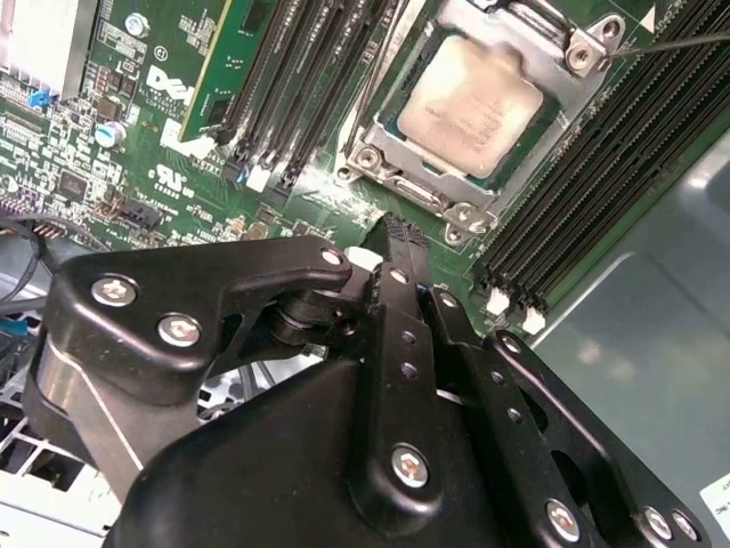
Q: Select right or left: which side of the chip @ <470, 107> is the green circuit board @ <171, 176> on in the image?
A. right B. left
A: B.
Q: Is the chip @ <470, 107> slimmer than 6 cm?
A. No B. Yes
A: B.
